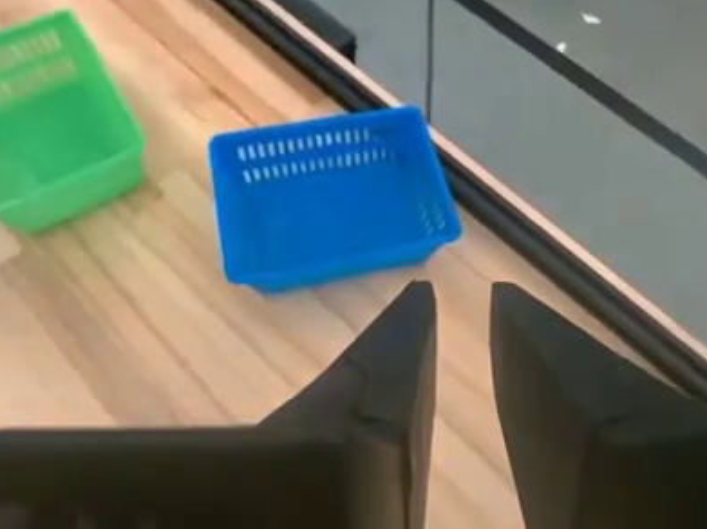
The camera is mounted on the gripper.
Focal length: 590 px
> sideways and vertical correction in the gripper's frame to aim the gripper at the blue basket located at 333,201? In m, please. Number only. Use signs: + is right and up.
[-0.070, -0.098]
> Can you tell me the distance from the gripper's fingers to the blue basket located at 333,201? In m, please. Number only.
0.349
